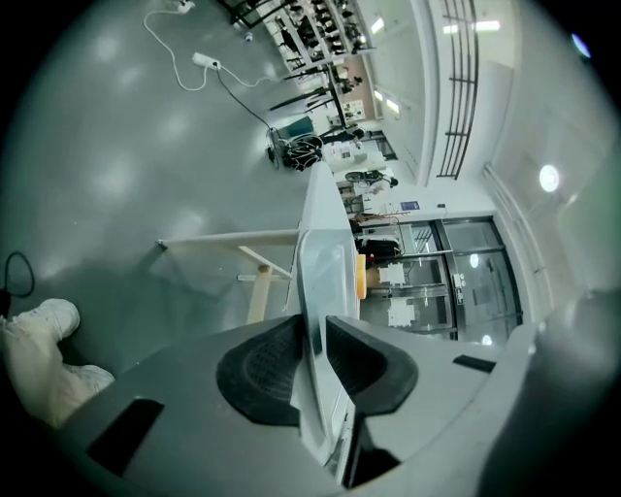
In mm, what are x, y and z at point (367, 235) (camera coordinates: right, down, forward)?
(1198, -284, 3156)

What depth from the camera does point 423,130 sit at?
2134mm

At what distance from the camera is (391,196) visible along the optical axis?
3.35m

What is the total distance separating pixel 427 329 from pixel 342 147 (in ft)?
16.94

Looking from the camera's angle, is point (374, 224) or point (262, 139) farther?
point (374, 224)

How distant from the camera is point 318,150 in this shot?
136.3 cm

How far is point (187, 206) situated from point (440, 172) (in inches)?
191.30

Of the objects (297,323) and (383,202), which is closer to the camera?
(297,323)

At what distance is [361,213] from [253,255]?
3.33 meters

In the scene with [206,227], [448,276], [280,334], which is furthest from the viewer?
[448,276]

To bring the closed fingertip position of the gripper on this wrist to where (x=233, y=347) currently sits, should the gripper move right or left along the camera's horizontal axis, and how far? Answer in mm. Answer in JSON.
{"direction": "left", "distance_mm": 47}

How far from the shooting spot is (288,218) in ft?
4.65

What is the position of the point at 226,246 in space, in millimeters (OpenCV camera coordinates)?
(-253, -6, 392)

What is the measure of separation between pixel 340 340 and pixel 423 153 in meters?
4.16

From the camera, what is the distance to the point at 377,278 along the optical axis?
117.73 inches

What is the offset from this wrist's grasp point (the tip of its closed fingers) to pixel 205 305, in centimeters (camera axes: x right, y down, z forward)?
(-58.0, 24.9, 53.5)

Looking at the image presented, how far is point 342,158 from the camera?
3.93 meters

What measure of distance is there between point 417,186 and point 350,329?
444.3 centimetres

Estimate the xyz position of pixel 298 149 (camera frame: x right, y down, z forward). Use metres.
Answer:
(-0.151, -0.995, 1.306)

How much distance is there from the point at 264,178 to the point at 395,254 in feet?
9.20

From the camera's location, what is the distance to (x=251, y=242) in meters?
0.36

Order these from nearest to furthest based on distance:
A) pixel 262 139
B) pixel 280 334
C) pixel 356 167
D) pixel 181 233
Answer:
pixel 280 334 < pixel 181 233 < pixel 262 139 < pixel 356 167

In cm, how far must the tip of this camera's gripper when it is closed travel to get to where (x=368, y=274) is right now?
326.3

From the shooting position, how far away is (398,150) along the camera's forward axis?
3.66 meters

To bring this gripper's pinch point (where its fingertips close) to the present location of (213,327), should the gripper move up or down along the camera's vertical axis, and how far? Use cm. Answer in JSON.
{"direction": "down", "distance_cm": 38.7}

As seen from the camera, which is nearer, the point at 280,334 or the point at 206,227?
the point at 280,334

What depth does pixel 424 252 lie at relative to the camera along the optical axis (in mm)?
2805
